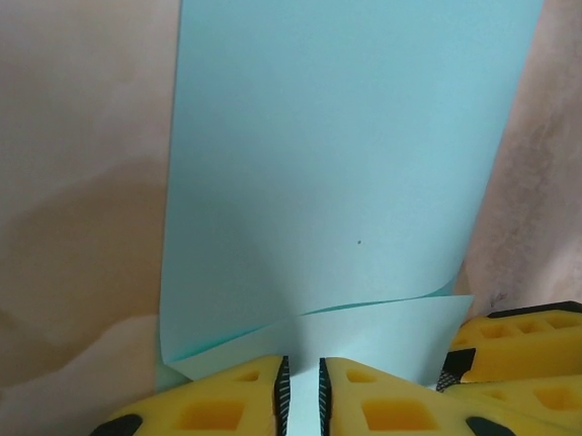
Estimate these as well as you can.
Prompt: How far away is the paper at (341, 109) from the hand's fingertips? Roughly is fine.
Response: ~6 cm

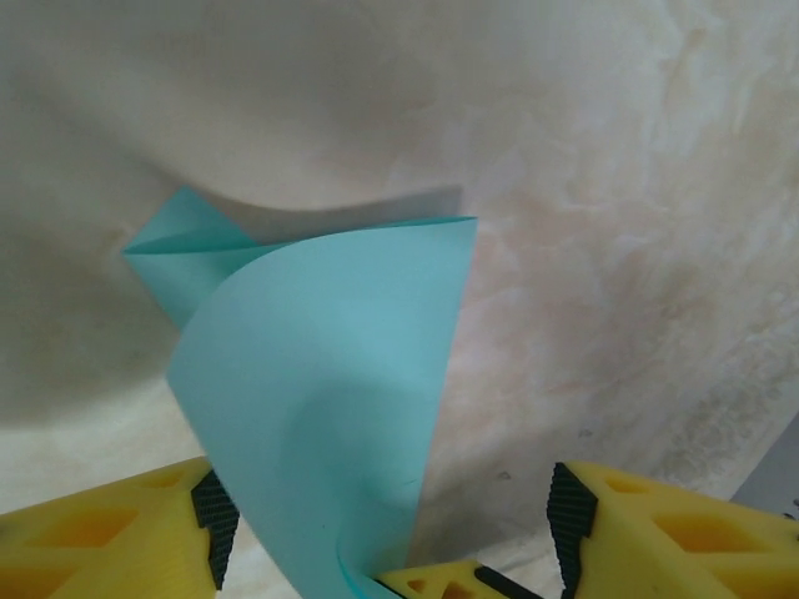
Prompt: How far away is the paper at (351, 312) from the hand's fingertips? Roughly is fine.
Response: ~4 cm

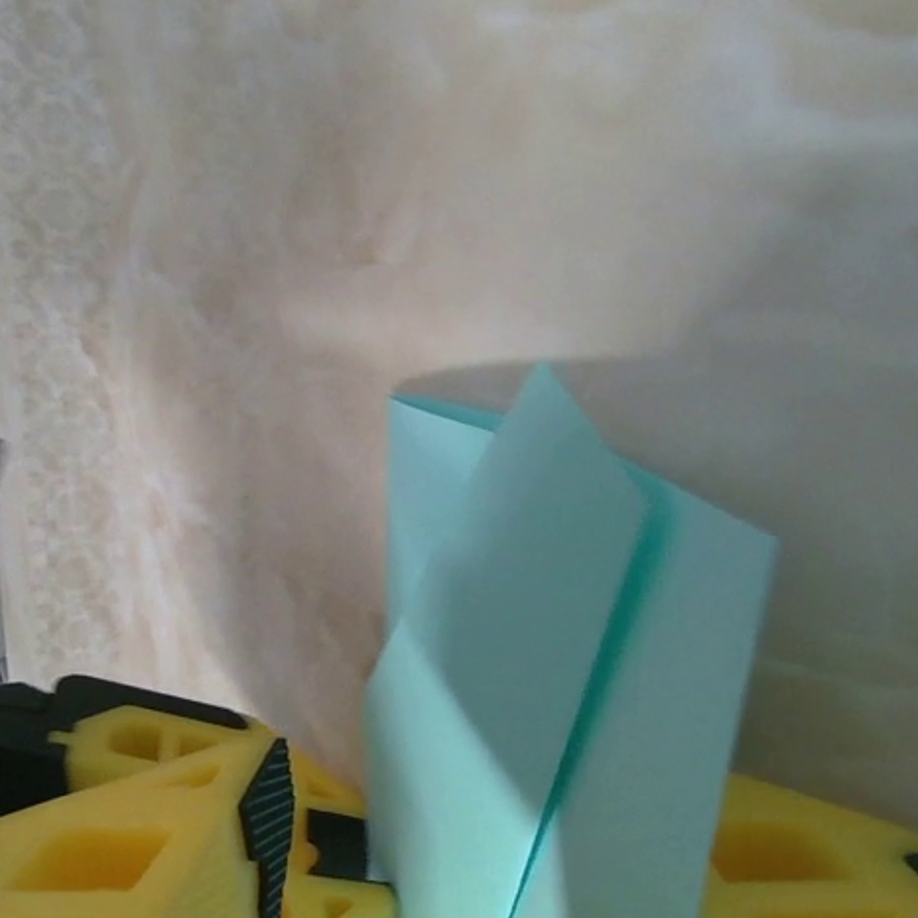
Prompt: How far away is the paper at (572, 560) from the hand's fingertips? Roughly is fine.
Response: ~3 cm

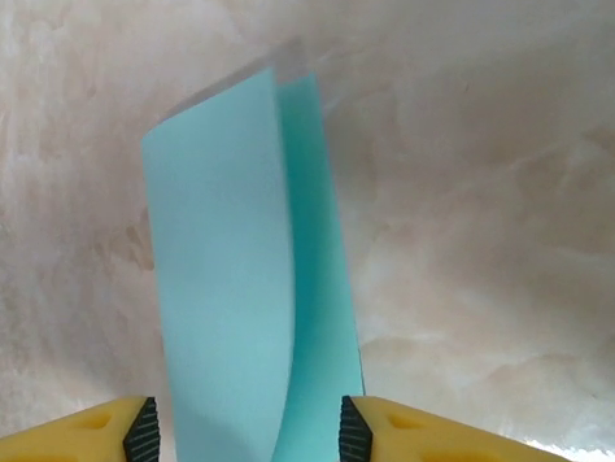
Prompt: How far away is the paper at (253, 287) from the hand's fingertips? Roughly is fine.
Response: ~7 cm

